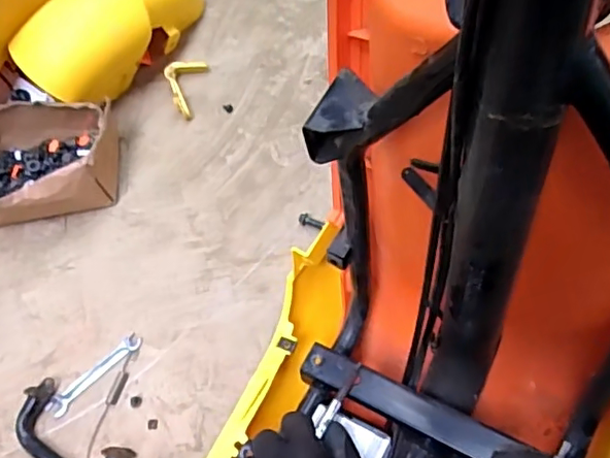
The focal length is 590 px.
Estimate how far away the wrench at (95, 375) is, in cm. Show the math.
Edge pixels: (51, 411), (138, 336)
Real span parallel to the image plane ≈ 14.1 cm
Apparent span = sqrt((138 - 51)^2 + (411 - 336)^2) = 115 px
Depth = focal length * real span / apparent span = 590 * 14.1 / 115 = 72.3 cm
